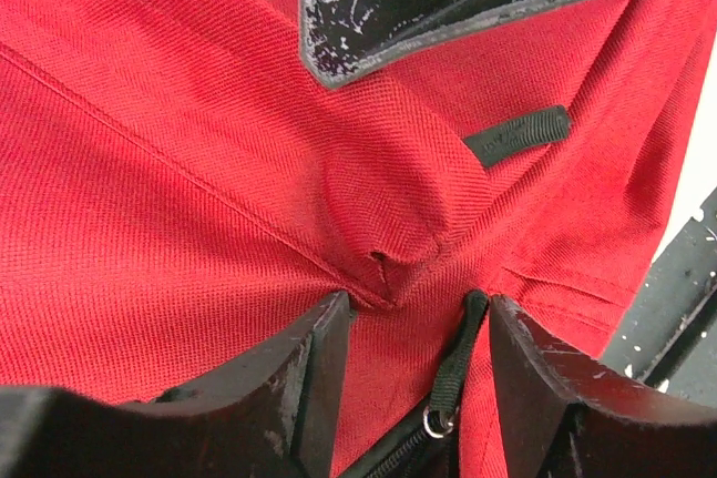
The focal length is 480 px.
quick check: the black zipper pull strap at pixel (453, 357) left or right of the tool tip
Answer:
Right.
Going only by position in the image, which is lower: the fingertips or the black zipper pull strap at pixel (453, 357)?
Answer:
The black zipper pull strap at pixel (453, 357).
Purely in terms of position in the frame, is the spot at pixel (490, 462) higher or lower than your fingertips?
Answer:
Lower.
